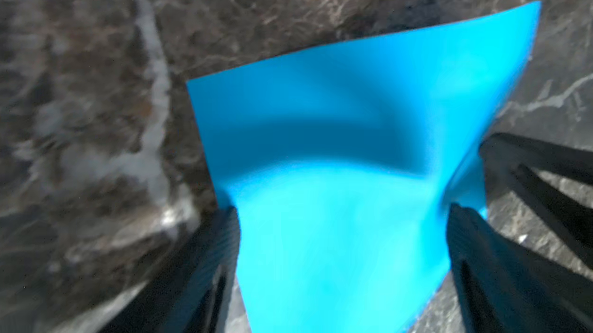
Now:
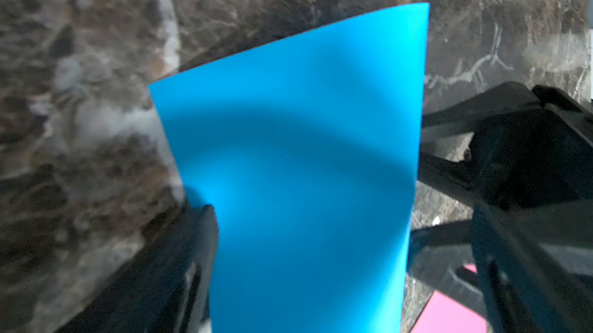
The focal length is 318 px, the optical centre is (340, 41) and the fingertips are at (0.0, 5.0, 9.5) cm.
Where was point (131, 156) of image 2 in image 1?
[120, 197]
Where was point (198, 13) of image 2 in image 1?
[191, 49]
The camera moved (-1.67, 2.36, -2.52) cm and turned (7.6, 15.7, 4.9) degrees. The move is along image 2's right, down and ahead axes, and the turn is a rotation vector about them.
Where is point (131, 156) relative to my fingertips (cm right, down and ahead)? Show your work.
In image 1: (120, 197)
Lens distortion: small
With the camera's turn undone = (120, 197) rotated by (-7.6, -15.7, -4.9) degrees = (-55, 344)
Shift in y = 344 - 156 = 188 px
Pixels from centre = 344 - 41 = 303 px
Depth = (focal length * move down - pixels from centre * move ahead) / shift = (318 * 2.36 - 303 * (-2.52)) / 188 = (750.48 - (-763.56)) / 188 = 1514.04 / 188 = 8.1 cm
Right of the camera ~ -5.3 cm
Down from the camera ~ 2.7 cm
Offset = (right, down, depth) - fingertips = (-5.3, 2.7, 8.1) - (0.0, 5.0, 9.5) = (-5.3, -2.3, -1.4) cm
Between the fingers? no
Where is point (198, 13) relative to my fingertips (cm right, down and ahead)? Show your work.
In image 1: (191, 49)
Lens distortion: small
With the camera's turn undone = (191, 49) rotated by (-7.6, -15.7, -4.9) degrees = (65, 118)
Shift in x = 65 - 198 = -133 px
Pixels from centre = 65 - 340 = -275 px
Depth = (focal length * move right - pixels from centre * move ahead) / shift = (318 * (-1.67) - (-275) * (-2.52)) / (-133) = (-531.06 - 693) / (-133) = -1224.06 / (-133) = 9.2 cm
Right of the camera = (x - centre x) * depth / focal length = (198 - 340) * 9.2 / 318 = -4.1 cm
Down from the camera = (y - centre y) * depth / focal length = (13 - 41) * 9.2 / 318 = -0.8 cm
Offset = (right, down, depth) - fingertips = (-4.1, -0.8, 9.2) - (0.0, 5.0, 9.5) = (-4.1, -5.8, -0.3) cm
Between the fingers? no
